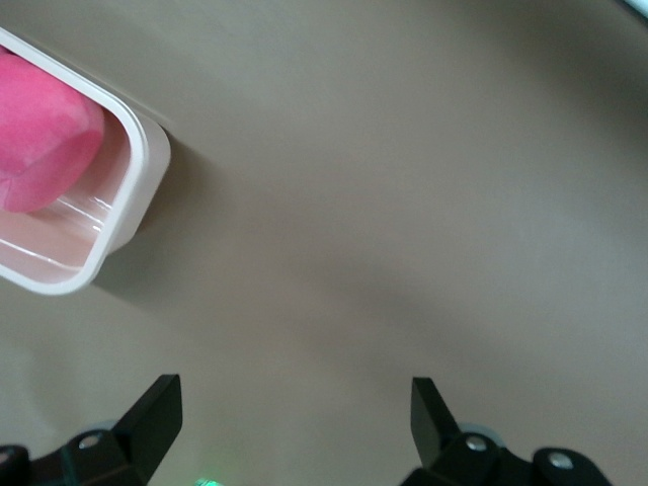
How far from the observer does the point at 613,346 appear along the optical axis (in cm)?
59.5

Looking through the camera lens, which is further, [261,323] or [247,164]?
[261,323]

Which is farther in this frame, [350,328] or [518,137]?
[350,328]

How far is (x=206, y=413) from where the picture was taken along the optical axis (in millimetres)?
633

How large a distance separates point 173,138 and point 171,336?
0.977 ft

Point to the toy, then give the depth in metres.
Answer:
(42,133), 0.431 metres

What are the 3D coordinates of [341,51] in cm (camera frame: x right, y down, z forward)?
(2.0, -25.1, 50.6)

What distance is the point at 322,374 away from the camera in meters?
0.613

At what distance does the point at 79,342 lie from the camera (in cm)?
60.8

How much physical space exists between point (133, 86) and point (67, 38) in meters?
0.099

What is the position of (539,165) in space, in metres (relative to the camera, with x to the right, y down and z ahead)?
(0.292, -0.109, 0.535)

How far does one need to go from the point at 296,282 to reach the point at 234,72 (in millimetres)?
301

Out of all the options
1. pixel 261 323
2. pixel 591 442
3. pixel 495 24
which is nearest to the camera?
pixel 495 24

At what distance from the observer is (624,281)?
57.2cm

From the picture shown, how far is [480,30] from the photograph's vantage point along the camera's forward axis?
0.498 metres

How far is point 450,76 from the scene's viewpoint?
0.512 m

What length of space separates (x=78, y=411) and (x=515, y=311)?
71.5 centimetres

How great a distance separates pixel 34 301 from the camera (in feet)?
1.942
